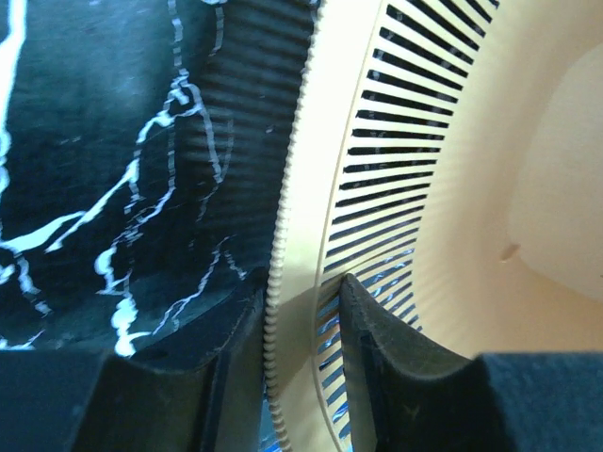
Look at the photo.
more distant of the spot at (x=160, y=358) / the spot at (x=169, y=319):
spot at (x=169, y=319)
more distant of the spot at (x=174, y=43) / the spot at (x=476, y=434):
spot at (x=174, y=43)
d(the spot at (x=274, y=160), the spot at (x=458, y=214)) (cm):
8.8
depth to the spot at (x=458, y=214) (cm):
18.4
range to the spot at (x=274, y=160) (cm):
16.2
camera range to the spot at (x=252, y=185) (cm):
16.2
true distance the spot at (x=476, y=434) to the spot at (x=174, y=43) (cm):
11.9
